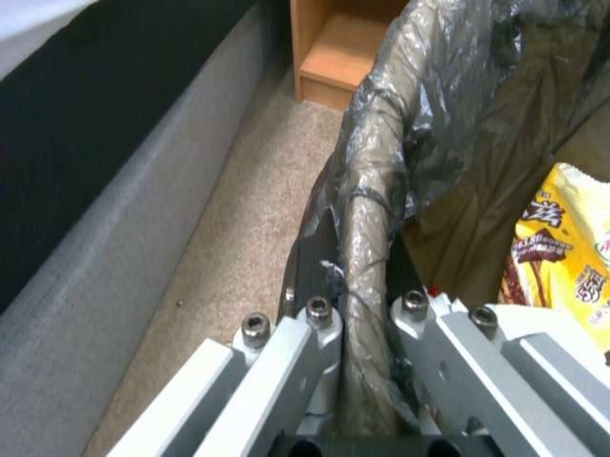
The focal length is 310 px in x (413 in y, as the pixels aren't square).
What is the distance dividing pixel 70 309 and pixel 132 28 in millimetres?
248

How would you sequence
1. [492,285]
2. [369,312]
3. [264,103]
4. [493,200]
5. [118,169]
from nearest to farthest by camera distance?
1. [369,312]
2. [493,200]
3. [492,285]
4. [118,169]
5. [264,103]

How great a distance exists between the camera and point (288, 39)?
0.845 metres

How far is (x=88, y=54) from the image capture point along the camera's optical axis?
30.4 cm

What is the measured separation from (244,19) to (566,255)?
604 millimetres

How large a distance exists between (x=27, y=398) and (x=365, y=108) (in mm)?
414

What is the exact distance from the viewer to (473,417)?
0.236ft

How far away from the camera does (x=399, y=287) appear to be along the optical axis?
0.104 m

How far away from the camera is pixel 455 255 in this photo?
24.0 cm

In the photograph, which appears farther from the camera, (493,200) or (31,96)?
(31,96)

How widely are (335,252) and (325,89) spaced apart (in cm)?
64.2

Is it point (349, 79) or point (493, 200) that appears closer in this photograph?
point (493, 200)

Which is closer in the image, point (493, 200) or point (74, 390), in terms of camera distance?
point (493, 200)

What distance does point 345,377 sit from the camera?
9.2 cm

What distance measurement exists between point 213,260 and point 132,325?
152mm

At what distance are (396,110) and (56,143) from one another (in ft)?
1.095

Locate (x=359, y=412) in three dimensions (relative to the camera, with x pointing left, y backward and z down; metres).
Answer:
(-0.016, -0.088, 0.038)

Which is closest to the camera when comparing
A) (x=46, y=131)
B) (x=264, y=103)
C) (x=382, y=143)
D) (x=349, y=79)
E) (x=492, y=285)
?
(x=382, y=143)

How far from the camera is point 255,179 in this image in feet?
2.117

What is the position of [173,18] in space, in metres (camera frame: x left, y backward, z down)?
(0.167, -0.393, -0.206)

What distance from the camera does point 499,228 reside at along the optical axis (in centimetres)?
23.9

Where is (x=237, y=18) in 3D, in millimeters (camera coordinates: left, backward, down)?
(119, -553, -289)

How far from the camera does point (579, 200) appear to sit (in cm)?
20.4
